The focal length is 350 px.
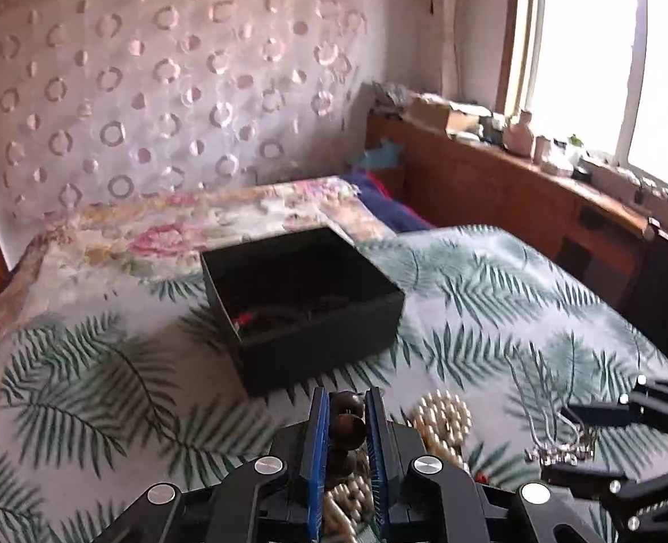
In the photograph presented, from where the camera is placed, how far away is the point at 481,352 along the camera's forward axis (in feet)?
0.928

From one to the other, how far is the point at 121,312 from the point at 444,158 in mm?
1718

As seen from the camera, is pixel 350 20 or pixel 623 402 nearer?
pixel 623 402

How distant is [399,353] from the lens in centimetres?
27.9

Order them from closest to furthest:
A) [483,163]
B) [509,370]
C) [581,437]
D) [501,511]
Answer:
[501,511] → [581,437] → [509,370] → [483,163]

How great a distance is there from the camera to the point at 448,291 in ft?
1.182

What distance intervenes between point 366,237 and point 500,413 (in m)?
0.893

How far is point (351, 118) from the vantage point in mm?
2155

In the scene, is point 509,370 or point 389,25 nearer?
point 509,370

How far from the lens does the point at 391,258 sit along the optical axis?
0.411m

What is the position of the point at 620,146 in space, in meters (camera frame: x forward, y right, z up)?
(1.205, 1.379, 0.672)

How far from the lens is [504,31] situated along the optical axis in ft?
4.932

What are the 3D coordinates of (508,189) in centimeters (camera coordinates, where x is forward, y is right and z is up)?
(138.4, 76.4, 37.9)

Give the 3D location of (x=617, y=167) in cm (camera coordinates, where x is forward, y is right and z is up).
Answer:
(122.8, 135.9, 56.1)

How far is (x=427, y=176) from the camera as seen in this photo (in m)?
1.835

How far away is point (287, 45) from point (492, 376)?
209.1 centimetres

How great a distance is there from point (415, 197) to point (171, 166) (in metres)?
1.433

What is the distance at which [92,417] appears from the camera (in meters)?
0.198

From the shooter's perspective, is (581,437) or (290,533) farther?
(581,437)

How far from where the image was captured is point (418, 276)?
1.251 feet

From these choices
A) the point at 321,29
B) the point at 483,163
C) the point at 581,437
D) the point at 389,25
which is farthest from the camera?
the point at 389,25

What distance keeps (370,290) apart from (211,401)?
15.4 centimetres

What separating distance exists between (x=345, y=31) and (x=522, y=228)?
5.173 ft
